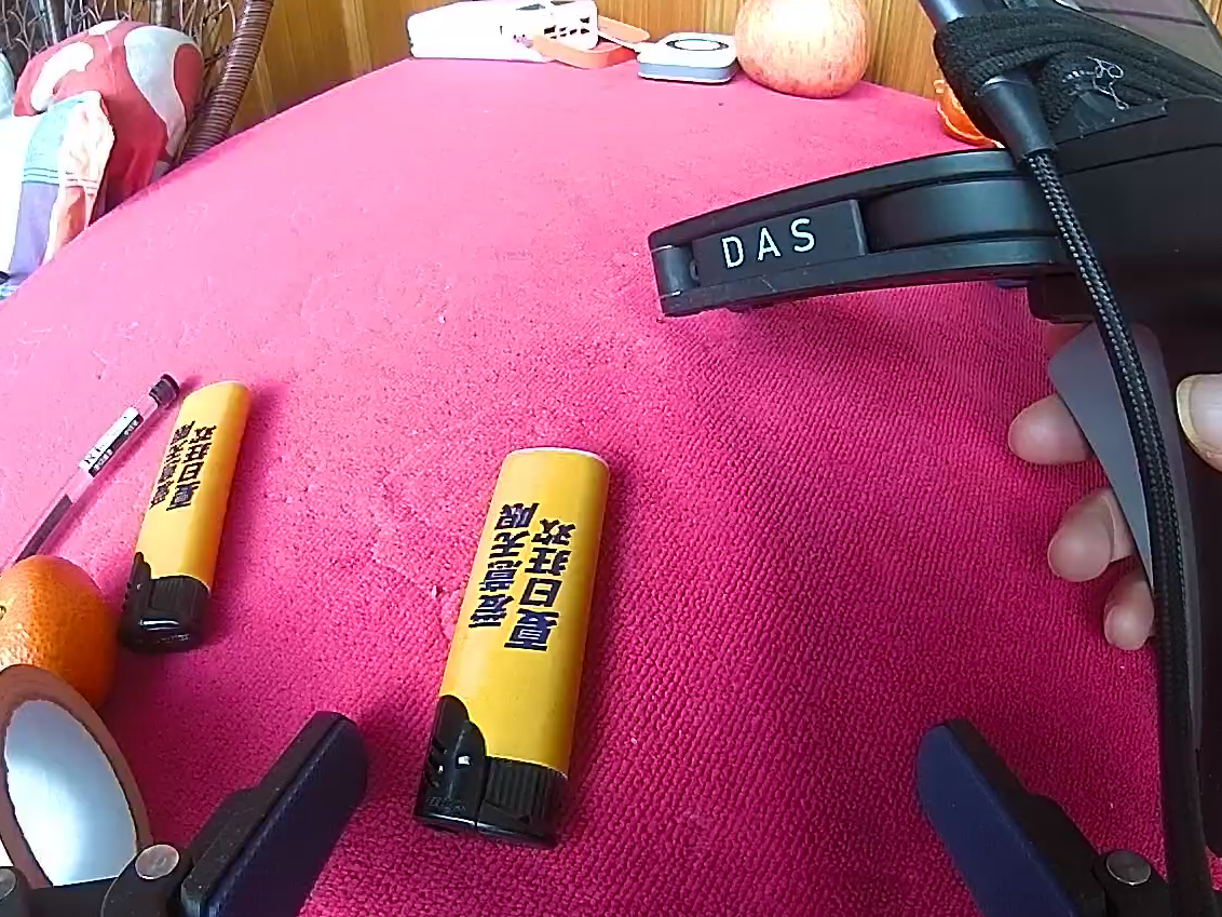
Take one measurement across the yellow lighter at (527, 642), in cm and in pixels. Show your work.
Physical size ≈ 2.3 cm
Opposite edges: (456, 627), (582, 655)
Size in pixels = sqrt((582 - 456)^2 + (655 - 627)^2) = 129 px
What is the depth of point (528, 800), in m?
0.097
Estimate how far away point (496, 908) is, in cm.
9.6
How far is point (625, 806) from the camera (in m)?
0.107
